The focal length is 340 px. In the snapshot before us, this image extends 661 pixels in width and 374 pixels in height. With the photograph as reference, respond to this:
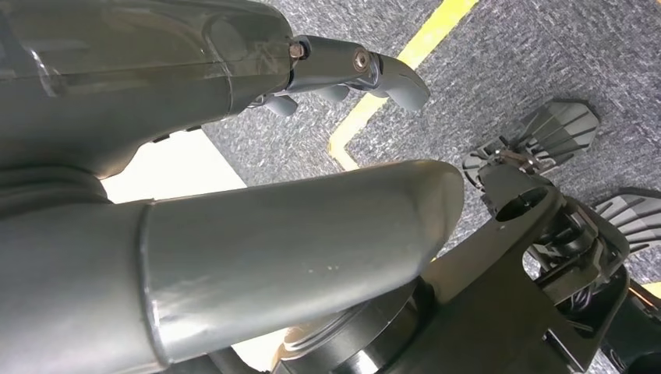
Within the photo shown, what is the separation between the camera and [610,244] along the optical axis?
9.63 inches

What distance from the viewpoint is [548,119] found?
0.56m

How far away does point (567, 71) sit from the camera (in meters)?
0.53

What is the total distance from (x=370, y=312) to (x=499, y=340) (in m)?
0.08

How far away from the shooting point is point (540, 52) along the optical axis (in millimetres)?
543

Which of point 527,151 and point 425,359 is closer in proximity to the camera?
point 425,359

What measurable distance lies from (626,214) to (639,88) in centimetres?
20.9

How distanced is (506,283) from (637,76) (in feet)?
1.59

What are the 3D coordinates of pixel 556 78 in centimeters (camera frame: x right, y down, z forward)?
(37.0, -18.2, 54.6)

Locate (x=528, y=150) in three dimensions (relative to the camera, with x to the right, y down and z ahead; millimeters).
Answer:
(349, -69, 593)

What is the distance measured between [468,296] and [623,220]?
1.791 feet

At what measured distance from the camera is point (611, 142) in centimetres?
54.3

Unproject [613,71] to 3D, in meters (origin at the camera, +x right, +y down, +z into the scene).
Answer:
(0.424, -0.177, 0.500)

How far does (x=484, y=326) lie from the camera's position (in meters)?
0.21

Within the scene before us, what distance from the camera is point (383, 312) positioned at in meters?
0.20

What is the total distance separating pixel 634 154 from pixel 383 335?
0.58m

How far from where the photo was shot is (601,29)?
0.49 meters

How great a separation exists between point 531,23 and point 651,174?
0.31 metres

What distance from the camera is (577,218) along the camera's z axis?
0.793 ft

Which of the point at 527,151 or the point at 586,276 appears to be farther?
the point at 527,151
